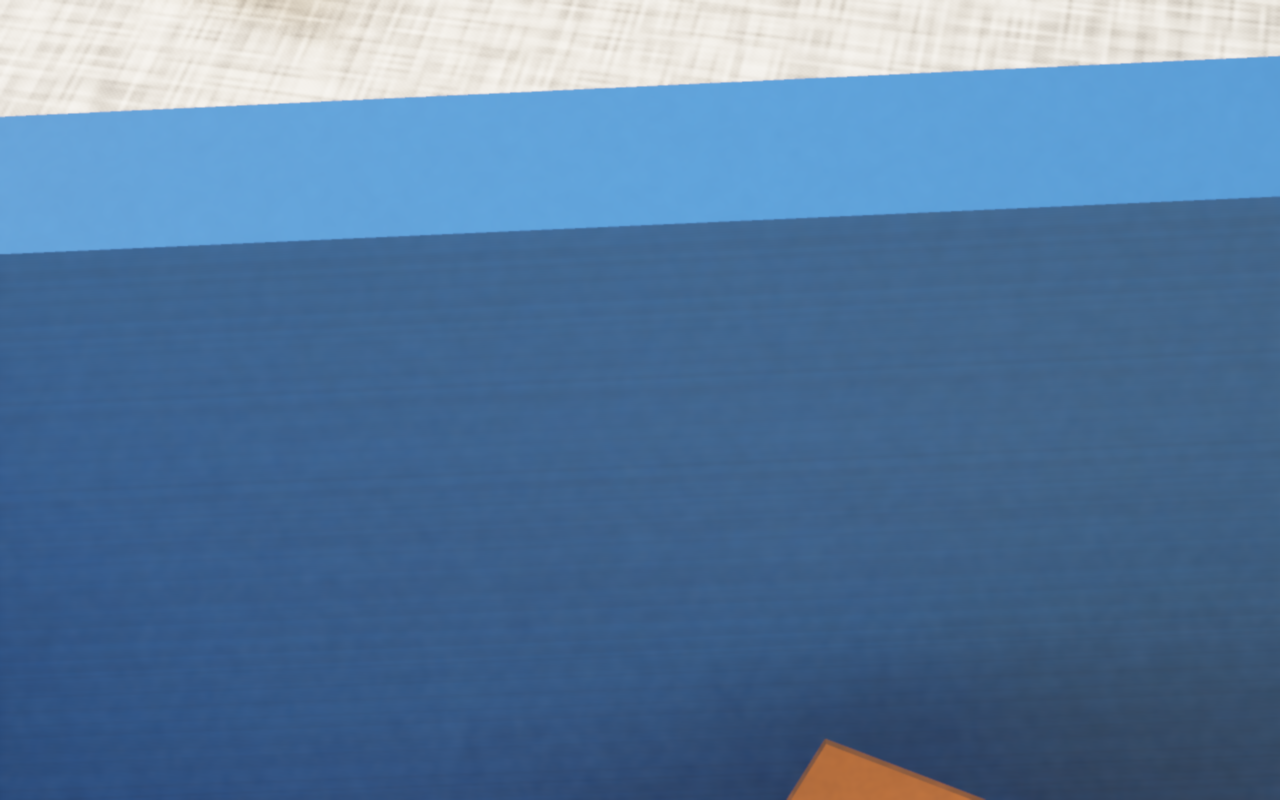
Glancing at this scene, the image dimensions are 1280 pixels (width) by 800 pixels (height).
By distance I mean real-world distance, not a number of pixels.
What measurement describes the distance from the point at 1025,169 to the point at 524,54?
0.26 m

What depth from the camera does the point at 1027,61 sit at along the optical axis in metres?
0.38

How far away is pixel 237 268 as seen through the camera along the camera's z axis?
0.14m

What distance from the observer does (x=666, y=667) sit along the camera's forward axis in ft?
0.60

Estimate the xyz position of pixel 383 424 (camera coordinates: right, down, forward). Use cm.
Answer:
(-1.9, 0.2, 15.4)

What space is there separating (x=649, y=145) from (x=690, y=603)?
4.8 centimetres

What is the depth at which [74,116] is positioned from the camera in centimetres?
14.6

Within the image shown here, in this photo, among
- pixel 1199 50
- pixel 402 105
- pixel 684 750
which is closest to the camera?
pixel 402 105

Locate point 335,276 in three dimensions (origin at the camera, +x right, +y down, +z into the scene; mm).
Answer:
(-20, -8, 141)

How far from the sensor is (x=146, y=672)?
18.3cm

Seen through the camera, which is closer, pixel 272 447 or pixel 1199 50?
pixel 272 447

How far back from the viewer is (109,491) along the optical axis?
0.16m

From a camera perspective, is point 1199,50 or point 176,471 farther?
point 1199,50

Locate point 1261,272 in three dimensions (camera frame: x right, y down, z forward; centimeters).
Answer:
(4.1, -0.8, 14.2)

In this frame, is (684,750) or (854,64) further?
(854,64)

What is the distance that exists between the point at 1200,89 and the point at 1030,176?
14 mm

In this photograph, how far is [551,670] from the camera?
7.21 inches

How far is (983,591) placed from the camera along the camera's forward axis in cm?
17.4

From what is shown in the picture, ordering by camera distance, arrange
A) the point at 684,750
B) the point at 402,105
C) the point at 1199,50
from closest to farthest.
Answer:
the point at 402,105 → the point at 684,750 → the point at 1199,50

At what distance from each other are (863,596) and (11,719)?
0.08 meters

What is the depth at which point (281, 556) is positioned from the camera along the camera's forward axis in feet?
0.55

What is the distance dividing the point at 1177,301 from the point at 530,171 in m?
0.04

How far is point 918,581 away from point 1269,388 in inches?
1.34
